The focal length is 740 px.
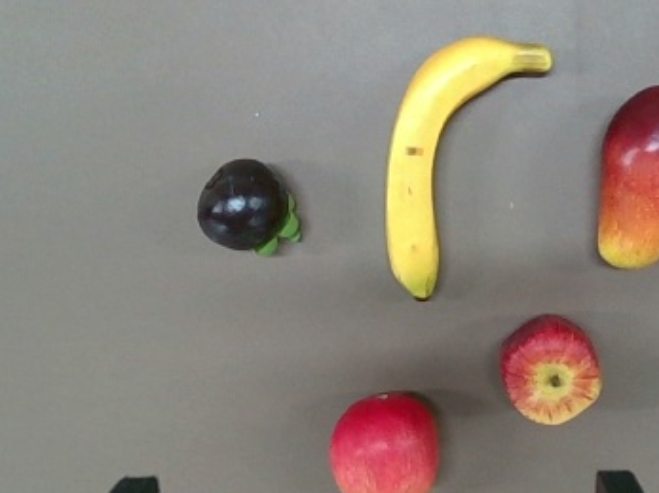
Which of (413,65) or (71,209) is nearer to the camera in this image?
(413,65)

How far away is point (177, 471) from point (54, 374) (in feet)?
0.402

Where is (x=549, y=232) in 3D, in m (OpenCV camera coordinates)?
(0.155, -0.010, 0.504)

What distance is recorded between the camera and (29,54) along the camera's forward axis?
0.563 m

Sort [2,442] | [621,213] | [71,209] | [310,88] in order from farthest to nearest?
[2,442], [71,209], [310,88], [621,213]

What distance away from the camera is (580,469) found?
1.745ft

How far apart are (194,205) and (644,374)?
34.9 cm

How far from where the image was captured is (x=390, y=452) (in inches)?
19.45

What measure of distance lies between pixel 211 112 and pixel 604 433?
369mm

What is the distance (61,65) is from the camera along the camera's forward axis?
0.559 metres

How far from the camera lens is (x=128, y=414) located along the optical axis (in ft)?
1.981

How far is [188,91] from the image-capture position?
54.2 cm

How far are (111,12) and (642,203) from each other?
0.392 metres

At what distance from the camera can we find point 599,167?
19.19 inches

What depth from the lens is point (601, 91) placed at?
18.81 inches

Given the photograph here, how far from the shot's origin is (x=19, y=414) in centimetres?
62.5

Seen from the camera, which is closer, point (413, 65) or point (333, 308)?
point (413, 65)

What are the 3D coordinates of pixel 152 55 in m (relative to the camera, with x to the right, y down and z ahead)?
(-0.125, -0.137, 0.542)

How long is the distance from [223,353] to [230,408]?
44mm

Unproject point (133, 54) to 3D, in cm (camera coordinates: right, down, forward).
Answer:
(-13.9, -13.9, 54.5)

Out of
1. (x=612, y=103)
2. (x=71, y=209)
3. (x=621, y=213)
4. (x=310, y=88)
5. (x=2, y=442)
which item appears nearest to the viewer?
(x=621, y=213)

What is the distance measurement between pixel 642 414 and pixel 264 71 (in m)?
0.367

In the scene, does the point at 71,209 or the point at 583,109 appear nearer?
the point at 583,109
